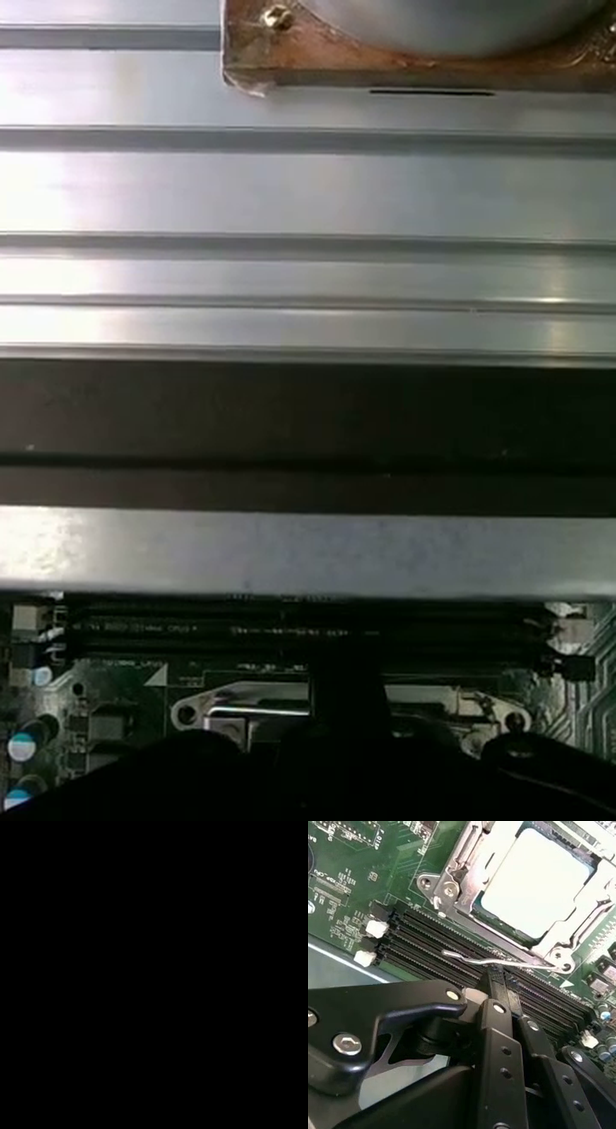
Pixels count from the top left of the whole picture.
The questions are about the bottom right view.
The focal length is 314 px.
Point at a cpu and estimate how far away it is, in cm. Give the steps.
Pixel: (536, 880)
Edge pixels: (512, 926), (561, 847)
Apparent size = sqrt((561 - 512)^2 + (926 - 847)^2) = 93 px
Actual size ≈ 4.3 cm
Depth = focal length * actual size / apparent size = 314 * 4.3 / 93 = 14.5 cm
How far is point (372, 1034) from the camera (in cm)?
7.8
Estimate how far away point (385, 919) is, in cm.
15.9
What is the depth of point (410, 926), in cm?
17.7
